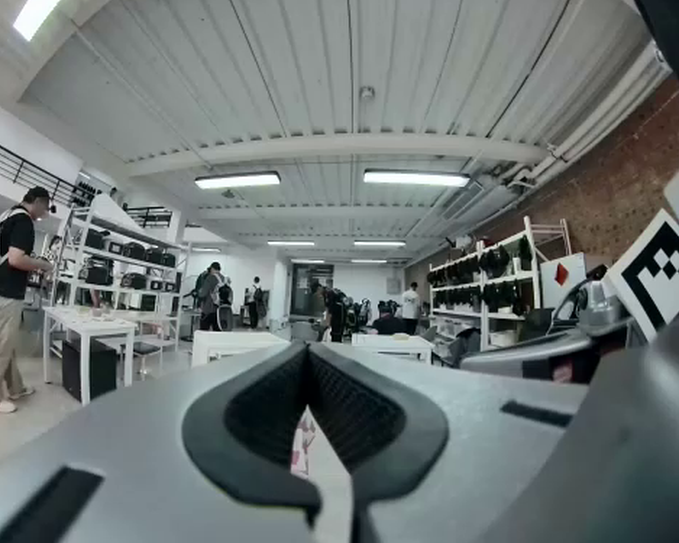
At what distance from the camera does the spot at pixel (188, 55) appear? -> approx. 92.2 centimeters
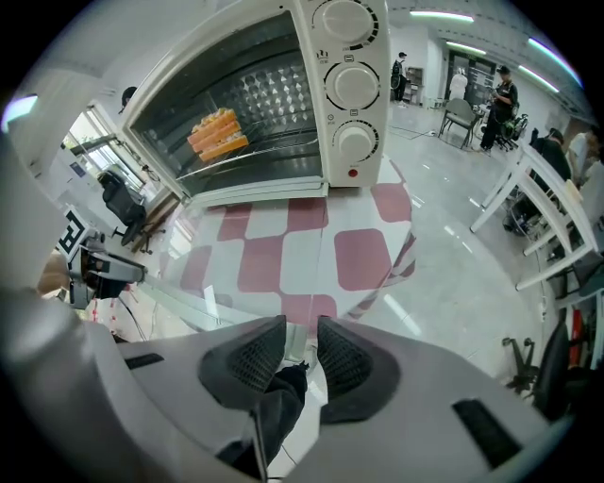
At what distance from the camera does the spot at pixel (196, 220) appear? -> approx. 27.9 centimeters
